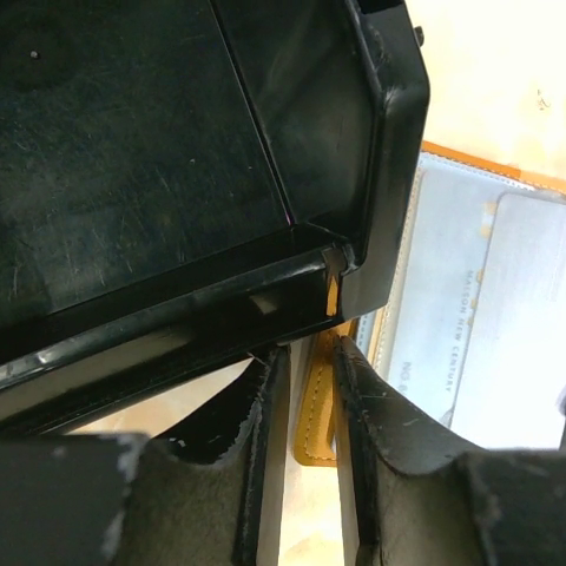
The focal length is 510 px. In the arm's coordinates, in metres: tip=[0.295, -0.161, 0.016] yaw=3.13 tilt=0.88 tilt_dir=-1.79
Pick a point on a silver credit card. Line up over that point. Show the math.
Silver credit card: at (539, 318)
Spot straight below the gripper: (307, 347)
Gap right in the picture ≈ 0.083 m
Gap up in the picture ≈ 0.007 m
Picture right, in the arm's axes = (cos(yaw), sin(yaw)) = (cos(3.13), sin(3.13)) = (-1.000, 0.012)
Picture up, in the arm's axes = (-sin(yaw), cos(yaw)) = (-0.012, -1.000)
Move = gap right × picture right + gap up × picture up = 0.083 × (-1.000, 0.012) + 0.007 × (-0.012, -1.000) = (-0.083, -0.006) m
Goal = tip + move = (0.295, -0.161) + (-0.083, -0.006) = (0.212, -0.167) m
Distance to move = √((-0.083)² + (-0.006)²) = 0.083 m
Lined up before moving (within 0.02 m)? 0.083 ≥ 0.02, so no
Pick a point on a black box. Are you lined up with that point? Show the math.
Black box: at (97, 153)
Spot straight below the gripper: (307, 347)
Gap right in the picture ≈ -0.059 m
Gap up in the picture ≈ 0.054 m
Picture right, in the arm's axes = (cos(yaw), sin(yaw)) = (cos(3.13), sin(3.13)) = (-1.000, 0.012)
Picture up, in the arm's axes = (-sin(yaw), cos(yaw)) = (-0.012, -1.000)
Move = gap right × picture right + gap up × picture up = -0.059 × (-1.000, 0.012) + 0.054 × (-0.012, -1.000) = (0.058, -0.055) m
Goal = tip + move = (0.295, -0.161) + (0.058, -0.055) = (0.353, -0.216) m
Distance to move = √(0.058² + (-0.055)²) = 0.080 m
Lined up (within 0.02 m)? 0.080 ≥ 0.02, so no
